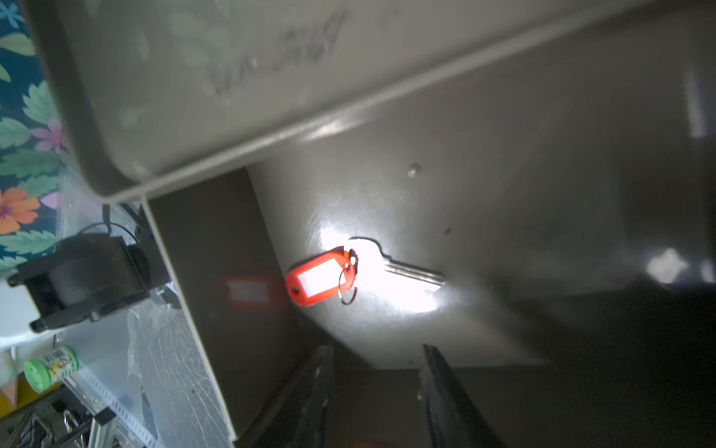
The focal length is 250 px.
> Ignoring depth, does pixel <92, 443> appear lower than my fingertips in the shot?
Yes.
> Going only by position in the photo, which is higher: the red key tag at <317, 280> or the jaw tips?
The red key tag at <317, 280>.
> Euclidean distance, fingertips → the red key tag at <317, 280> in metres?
About 0.057 metres.
